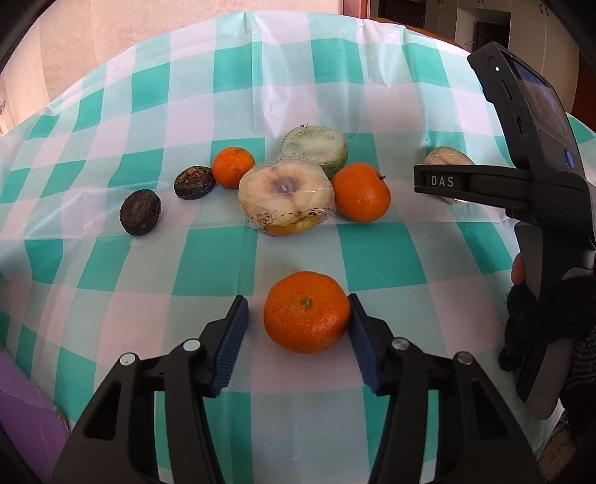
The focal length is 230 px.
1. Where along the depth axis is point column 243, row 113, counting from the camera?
20.6cm
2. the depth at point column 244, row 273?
14.3cm
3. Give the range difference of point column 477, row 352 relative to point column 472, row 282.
-3.2cm
